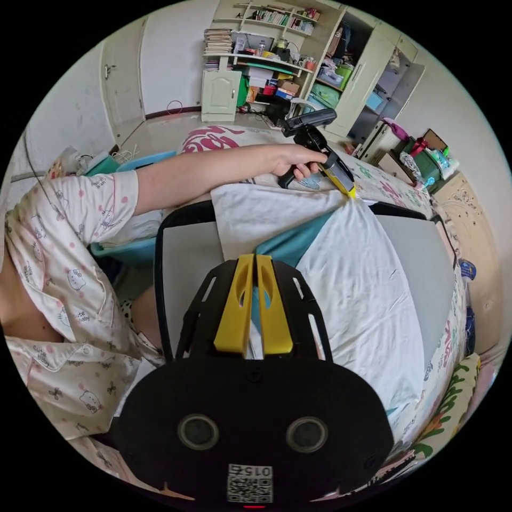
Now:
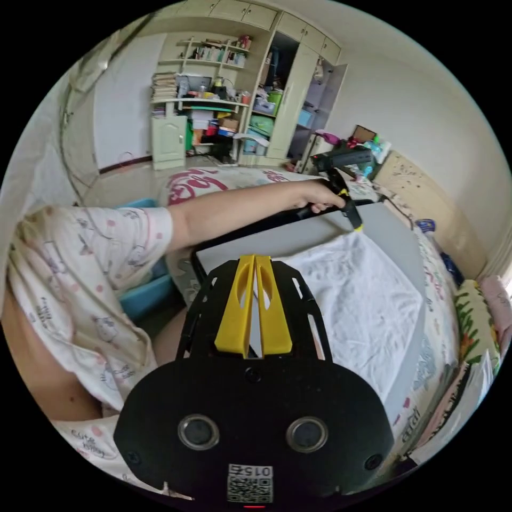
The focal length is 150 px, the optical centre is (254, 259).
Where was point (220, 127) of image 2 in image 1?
[279, 89]
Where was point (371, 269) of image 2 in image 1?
[380, 310]
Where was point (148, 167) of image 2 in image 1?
[196, 117]
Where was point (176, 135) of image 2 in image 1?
[228, 89]
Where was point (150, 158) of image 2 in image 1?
[199, 108]
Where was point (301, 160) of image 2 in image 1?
[362, 144]
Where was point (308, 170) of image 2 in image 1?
[367, 157]
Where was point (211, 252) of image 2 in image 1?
[178, 229]
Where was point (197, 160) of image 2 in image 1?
[248, 117]
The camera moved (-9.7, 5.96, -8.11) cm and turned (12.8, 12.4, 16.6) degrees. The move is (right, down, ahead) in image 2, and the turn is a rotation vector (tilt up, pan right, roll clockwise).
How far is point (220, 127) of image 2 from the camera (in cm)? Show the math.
Same point in image 1: (279, 89)
Lens distortion: too large to triangulate
Estimated depth ≈ 189.0 cm
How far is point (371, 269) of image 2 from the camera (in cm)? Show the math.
Same point in image 1: (380, 310)
Lens distortion: too large to triangulate
Estimated depth ≈ 34.4 cm
